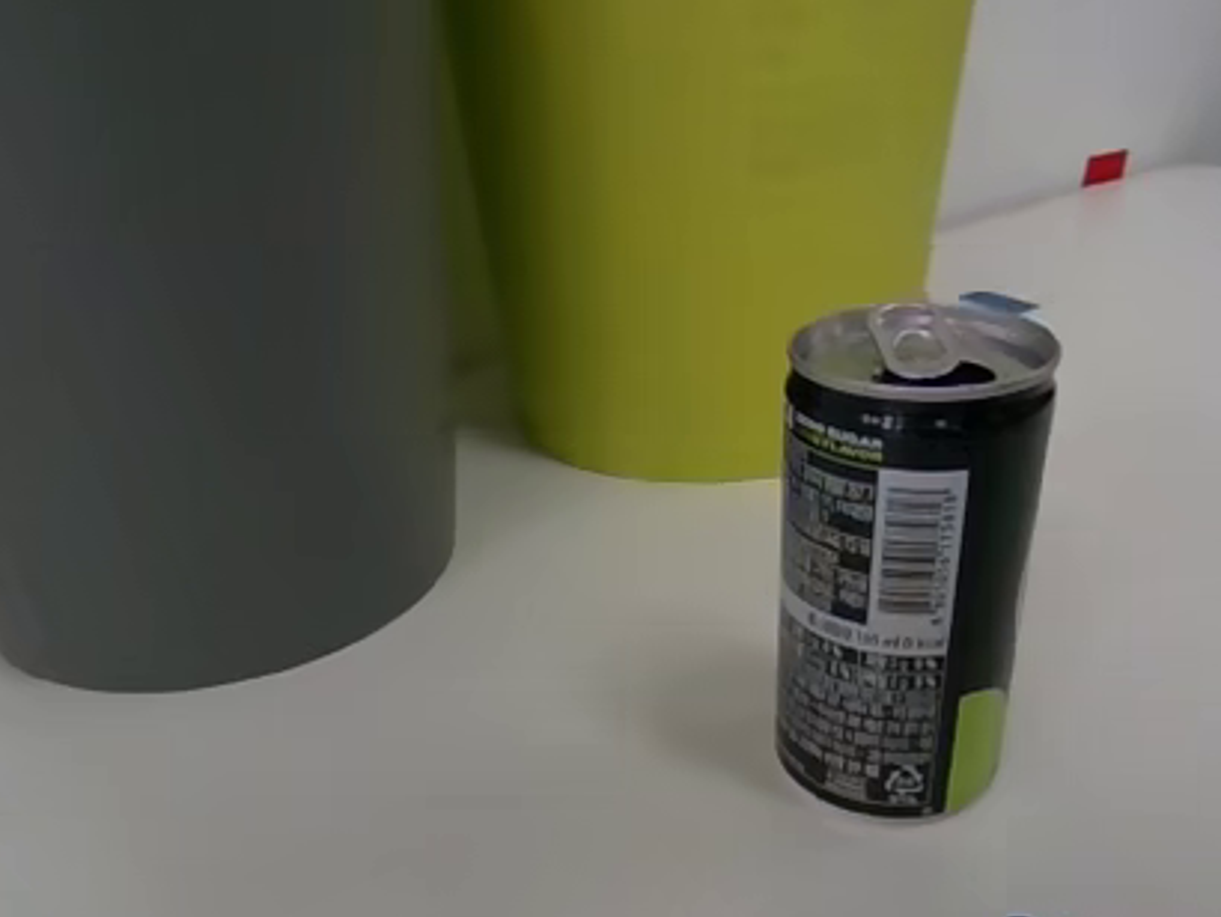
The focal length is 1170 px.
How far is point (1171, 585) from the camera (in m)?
0.340
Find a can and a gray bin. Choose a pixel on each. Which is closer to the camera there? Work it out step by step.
Can: at (912, 468), depth ≈ 21.6 cm
Gray bin: at (153, 263), depth ≈ 26.8 cm
Depths: 21.6 < 26.8
Answer: can
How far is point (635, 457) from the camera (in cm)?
42.5
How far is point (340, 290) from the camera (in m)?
0.299
